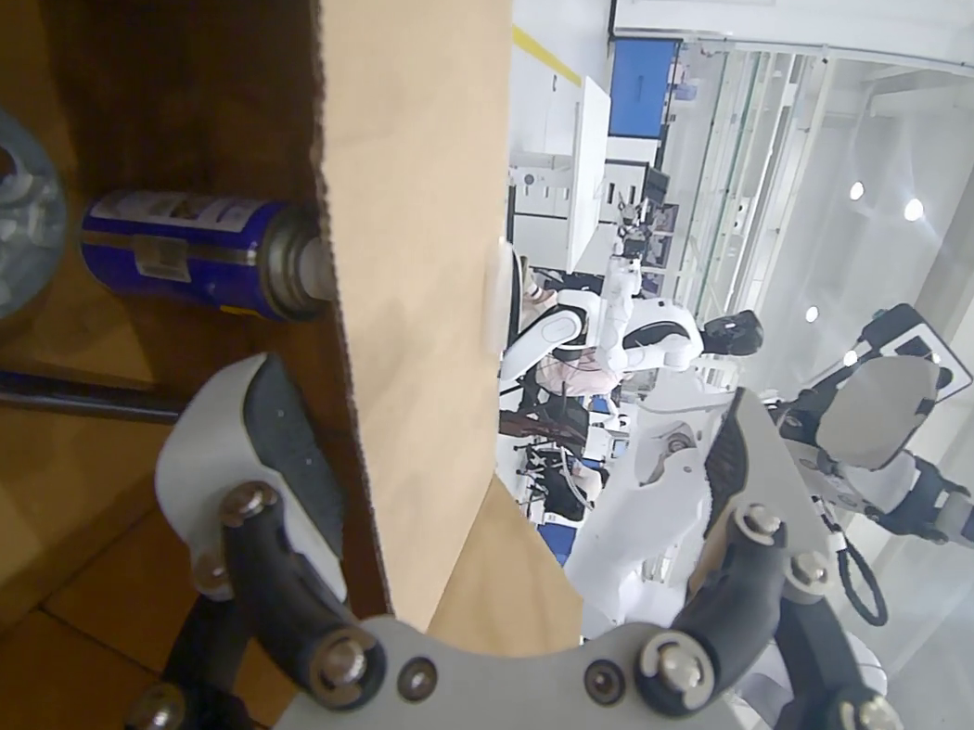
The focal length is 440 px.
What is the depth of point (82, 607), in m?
0.169
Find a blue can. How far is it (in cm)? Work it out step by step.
Location: (231, 254)
Endpoints: (202, 302), (212, 197)
Apparent span = √((212 − 202)² + (302 − 197)²) = 105 px
Actual span ≈ 3.8 cm
Depth = focal length × actual span / apparent span = 440 × 3.8 / 105 = 15.9 cm
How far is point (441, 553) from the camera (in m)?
0.178
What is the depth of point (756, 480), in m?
0.094
